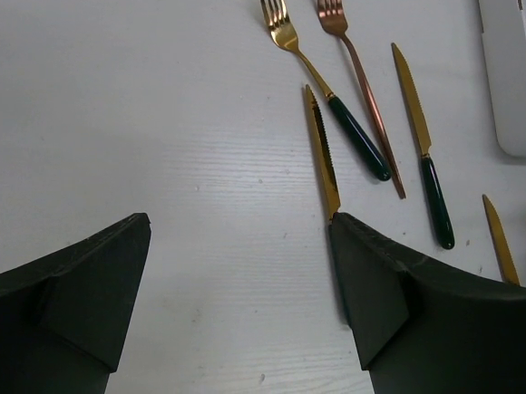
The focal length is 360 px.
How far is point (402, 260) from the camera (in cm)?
9.1
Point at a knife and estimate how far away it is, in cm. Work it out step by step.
Location: (440, 216)
Edge pixels: (399, 49), (448, 248)
Apparent span = √((448 − 399)² + (248 − 49)²) = 205 px
True span ≈ 19.0 cm
Distance = focal length × true span / apparent span = 360 × 19.0 / 205 = 33.4 cm
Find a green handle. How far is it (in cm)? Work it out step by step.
Location: (365, 147)
Edge pixels: (331, 99), (388, 179)
Apparent span = √((388 − 331)² + (179 − 99)²) = 98 px
True span ≈ 8.3 cm
Distance = focal length × true span / apparent span = 360 × 8.3 / 98 = 30.5 cm
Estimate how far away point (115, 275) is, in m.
0.113
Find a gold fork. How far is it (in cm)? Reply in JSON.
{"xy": [331, 11], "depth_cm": 31.6}
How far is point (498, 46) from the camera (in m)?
0.358
